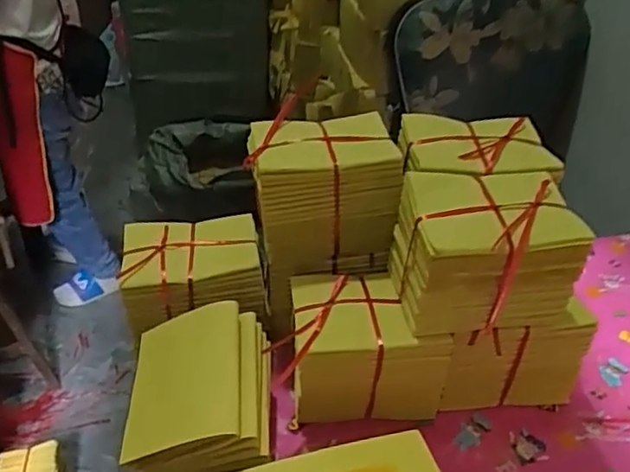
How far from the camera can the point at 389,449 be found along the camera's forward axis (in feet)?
1.808

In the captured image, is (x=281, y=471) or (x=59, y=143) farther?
(x=59, y=143)

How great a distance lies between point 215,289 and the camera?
687mm

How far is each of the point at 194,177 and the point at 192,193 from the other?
0.071m

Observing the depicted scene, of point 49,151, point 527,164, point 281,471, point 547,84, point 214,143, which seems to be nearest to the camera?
point 281,471

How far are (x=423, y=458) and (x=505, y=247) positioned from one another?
0.683 feet

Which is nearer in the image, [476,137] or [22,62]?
[476,137]

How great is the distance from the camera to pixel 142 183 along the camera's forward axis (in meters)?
2.102

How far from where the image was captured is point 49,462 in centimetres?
125.1

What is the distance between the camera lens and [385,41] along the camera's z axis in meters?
1.279

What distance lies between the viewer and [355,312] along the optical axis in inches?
25.34

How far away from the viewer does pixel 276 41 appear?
2002 mm

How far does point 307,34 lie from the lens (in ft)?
5.808

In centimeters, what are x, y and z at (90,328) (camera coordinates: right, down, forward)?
(-67.5, 27.7, 178.6)

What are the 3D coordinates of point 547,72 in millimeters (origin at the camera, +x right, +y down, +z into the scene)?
(529, -373, 1354)

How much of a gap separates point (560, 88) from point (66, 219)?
1.396 metres

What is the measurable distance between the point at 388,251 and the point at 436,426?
8.12 inches

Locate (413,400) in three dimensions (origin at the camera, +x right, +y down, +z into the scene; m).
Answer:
(0.108, 0.182, 0.656)

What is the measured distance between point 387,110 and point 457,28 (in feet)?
0.910

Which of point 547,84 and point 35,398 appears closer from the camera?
point 547,84

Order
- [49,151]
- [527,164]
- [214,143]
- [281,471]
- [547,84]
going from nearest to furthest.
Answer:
[281,471] → [527,164] → [547,84] → [49,151] → [214,143]

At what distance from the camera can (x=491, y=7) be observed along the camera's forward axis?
1192 mm

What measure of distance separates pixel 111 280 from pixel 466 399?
4.625 ft
